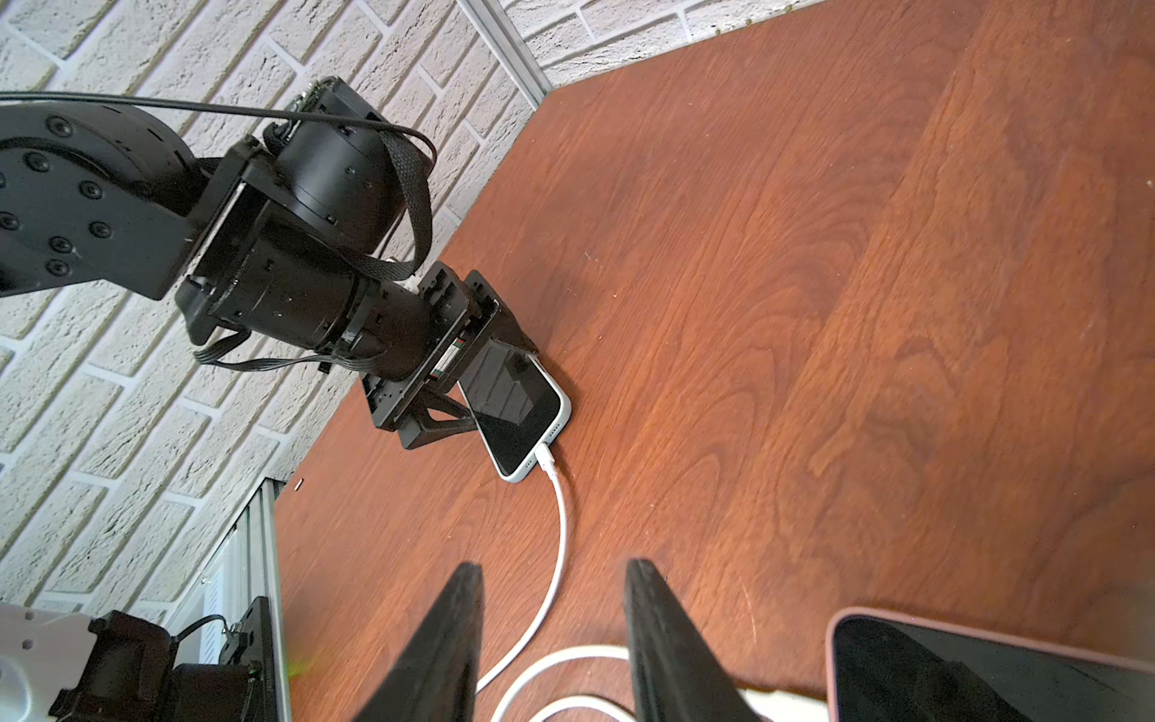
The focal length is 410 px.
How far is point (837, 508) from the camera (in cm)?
17.8
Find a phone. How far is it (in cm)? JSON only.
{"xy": [518, 424], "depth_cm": 31.1}
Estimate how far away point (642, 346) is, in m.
0.288
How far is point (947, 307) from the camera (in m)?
0.188
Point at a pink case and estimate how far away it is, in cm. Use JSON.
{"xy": [937, 663], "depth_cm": 13.8}
